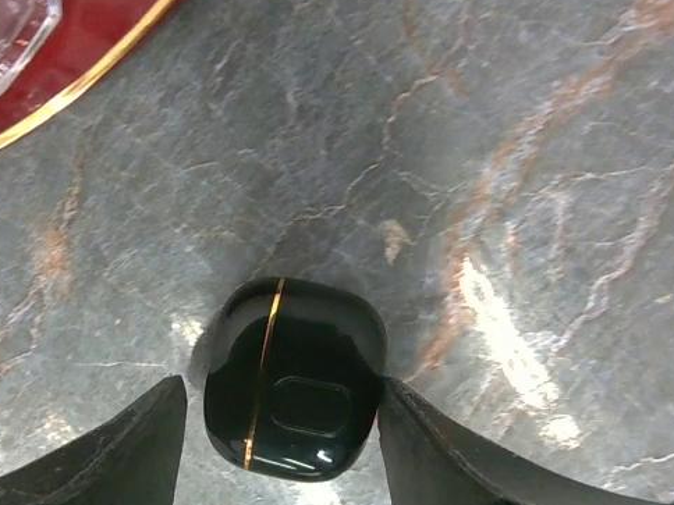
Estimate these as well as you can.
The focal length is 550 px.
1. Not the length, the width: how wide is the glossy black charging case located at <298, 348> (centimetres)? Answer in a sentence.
The glossy black charging case located at <298, 348> has a width of 4.4 cm.
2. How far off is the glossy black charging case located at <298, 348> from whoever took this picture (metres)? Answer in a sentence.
The glossy black charging case located at <298, 348> lies at roughly 0.131 m from the camera.
